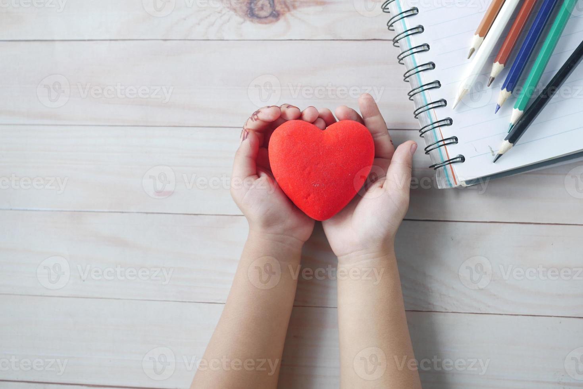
- pixel (522, 303) depth from viewpoint: 34.6 centimeters.
- farther of pixel (37, 126) and the heart-shaped object: Pixel (37, 126).
- estimated depth of pixel (458, 313): 34.8 centimeters.
- sensor-to-pixel (304, 166) distance: 31.3 centimeters.
- point-to-point distance pixel (522, 303)–the heart-shaped object seen at (321, 164): 17.0 centimeters.
